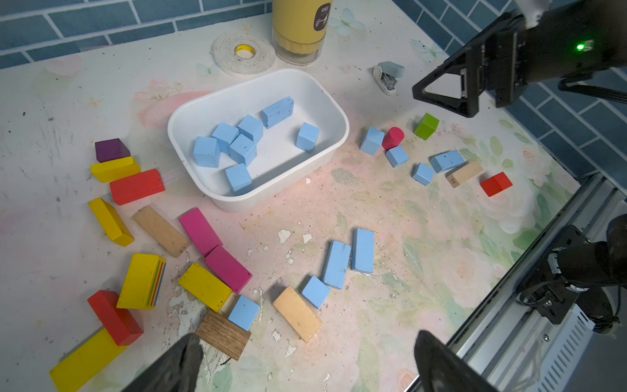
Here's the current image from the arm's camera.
If the yellow block at (99,351) were mistakenly moved to exactly where the small blue block at (316,291) is, would it shift to the right or left? right
Suppose a toy car drives from the yellow block at (99,351) straight to the photo's right side. Does it have to cross the middle of the photo? yes
If the two objects were slid sideways until they lined up along the camera's line of sight, which would block the other from view, the yellow block at (99,351) or the red cylinder at (395,136)? the yellow block
